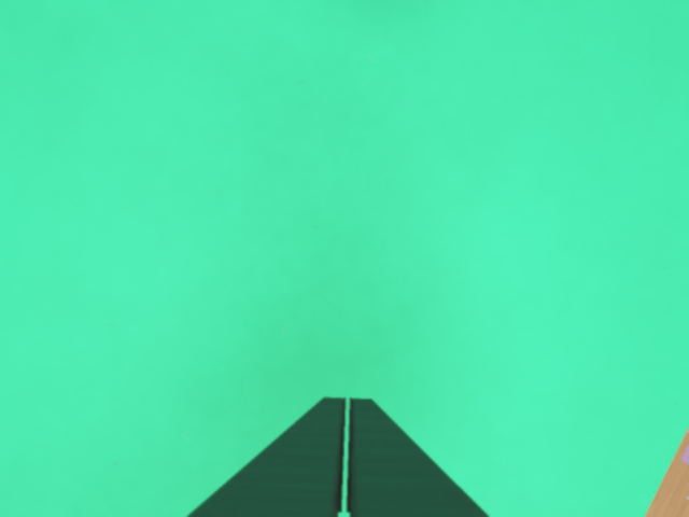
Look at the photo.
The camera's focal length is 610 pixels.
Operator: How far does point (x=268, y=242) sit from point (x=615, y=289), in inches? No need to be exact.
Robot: approximately 6 inches
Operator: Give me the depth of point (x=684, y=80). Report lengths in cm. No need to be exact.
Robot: approximately 25 centimetres
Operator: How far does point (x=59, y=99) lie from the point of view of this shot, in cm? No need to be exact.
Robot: approximately 23 centimetres
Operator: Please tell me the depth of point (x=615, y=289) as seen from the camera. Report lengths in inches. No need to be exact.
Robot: approximately 10 inches
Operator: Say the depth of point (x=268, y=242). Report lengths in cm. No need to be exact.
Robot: approximately 24 centimetres
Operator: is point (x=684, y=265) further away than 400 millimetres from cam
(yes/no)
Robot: no
